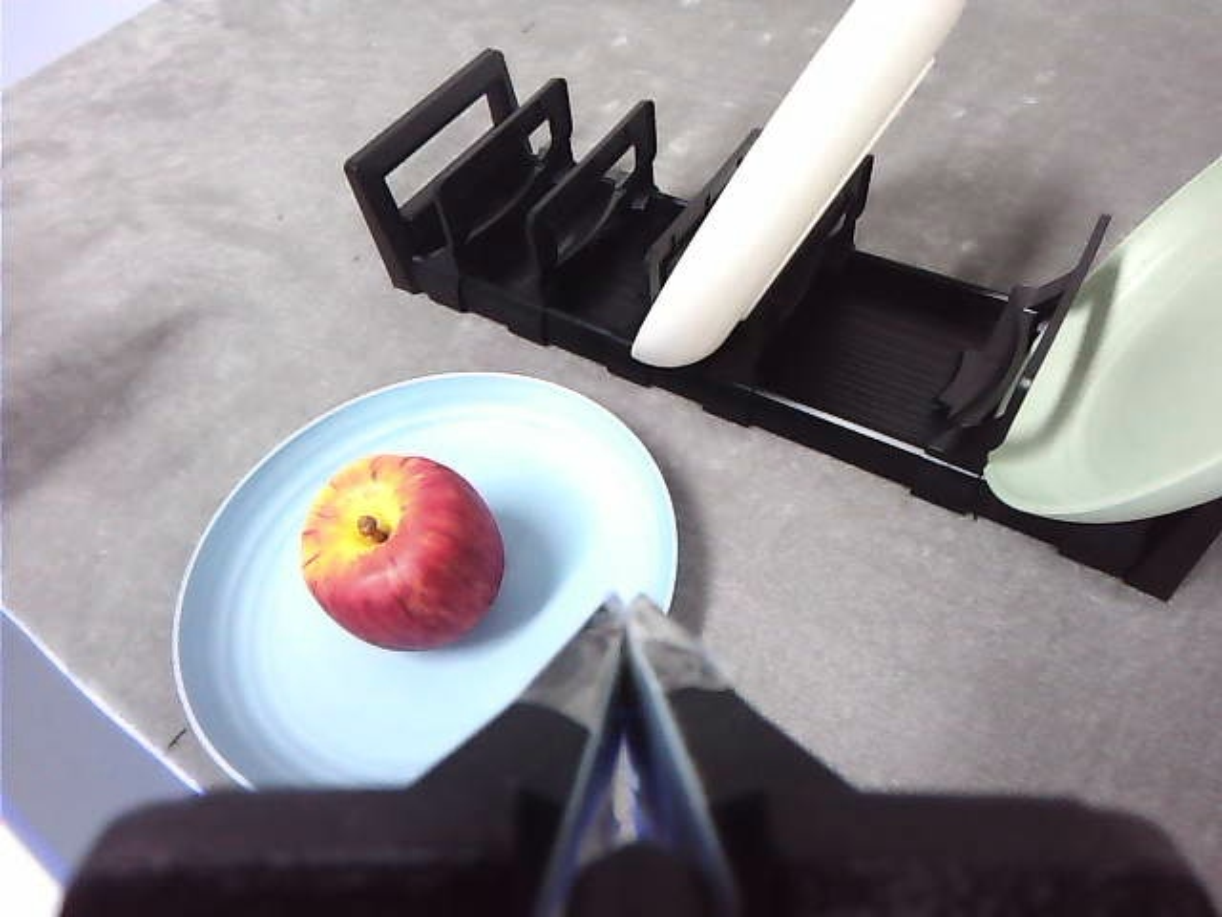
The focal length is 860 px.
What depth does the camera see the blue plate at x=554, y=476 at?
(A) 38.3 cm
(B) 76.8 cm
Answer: A
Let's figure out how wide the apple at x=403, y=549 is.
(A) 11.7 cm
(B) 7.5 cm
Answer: B
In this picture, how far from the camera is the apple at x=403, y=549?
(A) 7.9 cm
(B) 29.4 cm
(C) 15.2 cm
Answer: B
